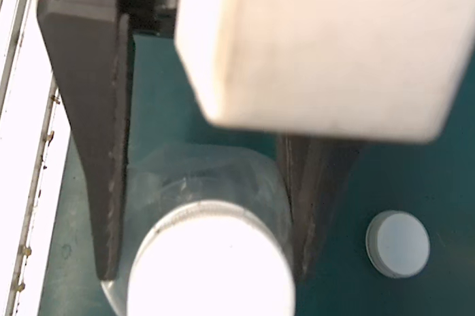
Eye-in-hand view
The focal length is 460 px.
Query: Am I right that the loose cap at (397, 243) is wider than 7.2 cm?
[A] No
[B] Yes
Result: A
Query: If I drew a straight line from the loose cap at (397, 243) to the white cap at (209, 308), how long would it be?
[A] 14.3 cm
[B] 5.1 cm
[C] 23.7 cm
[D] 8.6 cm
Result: C
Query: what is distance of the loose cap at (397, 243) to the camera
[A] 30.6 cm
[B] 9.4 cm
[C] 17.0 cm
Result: A
